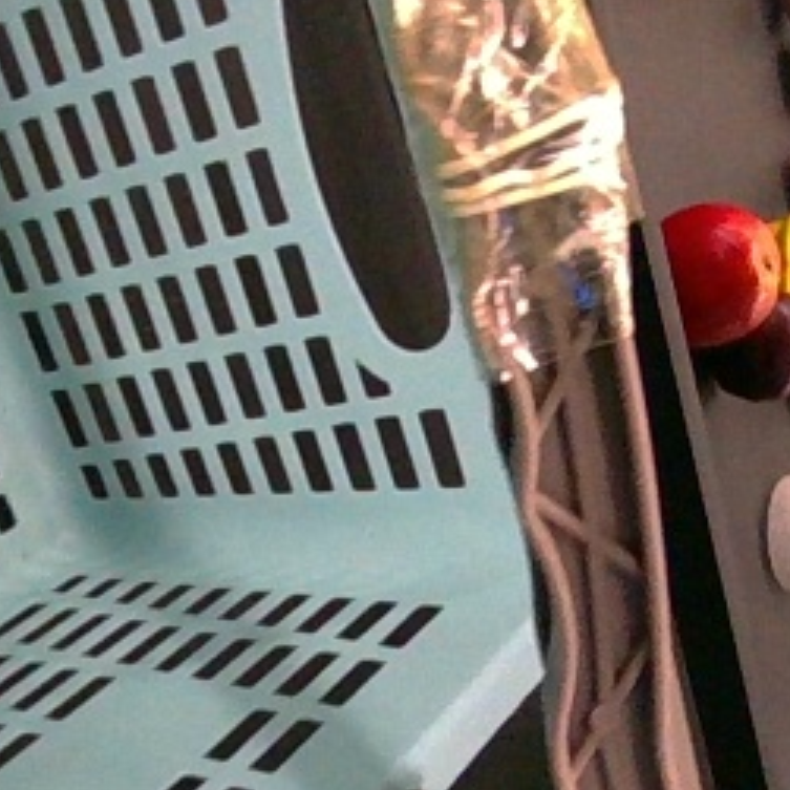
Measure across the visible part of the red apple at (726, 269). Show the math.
Actual span ≈ 9.3 cm
Opposite edges: (712, 204), (742, 336)
Span in pixels = √((742 − 712)² + (336 − 204)²) = 135 px
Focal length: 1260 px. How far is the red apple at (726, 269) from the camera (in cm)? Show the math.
Depth = focal length × actual span / span in pixels = 1260 × 9.3 / 135 = 86.8 cm
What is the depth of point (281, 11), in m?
0.324
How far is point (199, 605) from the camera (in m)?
0.390
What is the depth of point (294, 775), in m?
0.296
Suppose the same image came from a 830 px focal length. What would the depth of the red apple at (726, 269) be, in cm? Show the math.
Depth = focal length × actual span / span in pixels = 830 × 9.3 / 135 = 57.2 cm
